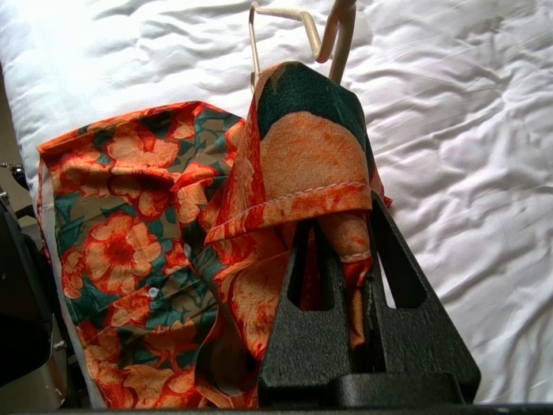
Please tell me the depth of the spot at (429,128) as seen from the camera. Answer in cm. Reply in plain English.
The estimated depth of the spot at (429,128) from the camera is 51.5 cm.
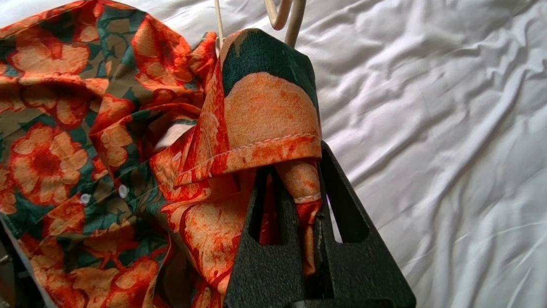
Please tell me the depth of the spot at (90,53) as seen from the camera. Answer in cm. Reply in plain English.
The estimated depth of the spot at (90,53) from the camera is 43.2 cm.
